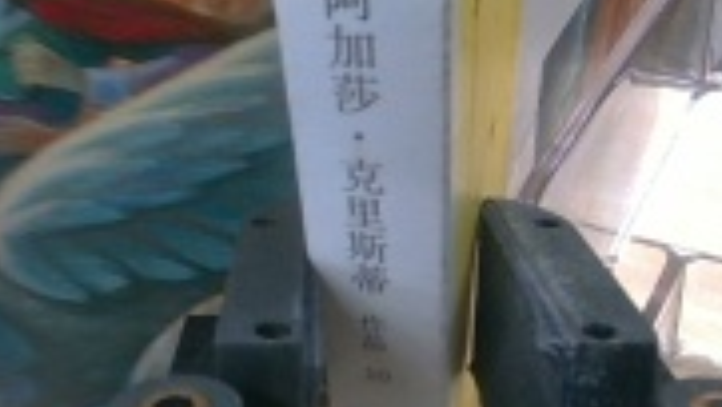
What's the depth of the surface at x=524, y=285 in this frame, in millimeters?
The surface at x=524, y=285 sits about 86 millimeters away.
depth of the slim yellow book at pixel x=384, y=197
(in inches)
The camera is 3.2 inches from the slim yellow book at pixel x=384, y=197.
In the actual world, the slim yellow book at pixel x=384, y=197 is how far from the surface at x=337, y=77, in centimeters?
That's roughly 1.3 centimeters.
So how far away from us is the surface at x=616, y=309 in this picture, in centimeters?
8.1 centimeters, roughly.
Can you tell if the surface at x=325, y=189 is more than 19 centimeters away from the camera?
no
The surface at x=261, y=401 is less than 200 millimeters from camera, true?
yes
